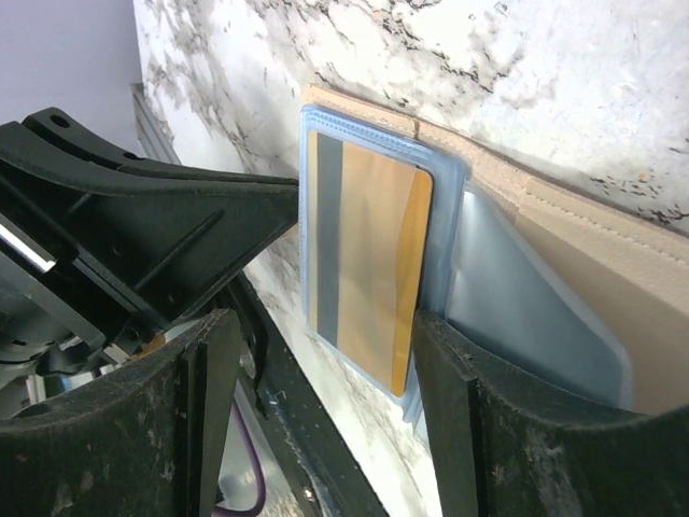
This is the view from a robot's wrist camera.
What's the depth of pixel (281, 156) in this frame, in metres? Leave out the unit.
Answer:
0.225
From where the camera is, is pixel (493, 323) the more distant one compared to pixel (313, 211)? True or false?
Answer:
false
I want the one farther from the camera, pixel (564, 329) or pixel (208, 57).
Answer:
pixel (208, 57)
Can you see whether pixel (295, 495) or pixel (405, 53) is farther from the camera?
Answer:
pixel (295, 495)
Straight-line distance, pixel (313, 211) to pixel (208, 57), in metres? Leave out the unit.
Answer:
0.169
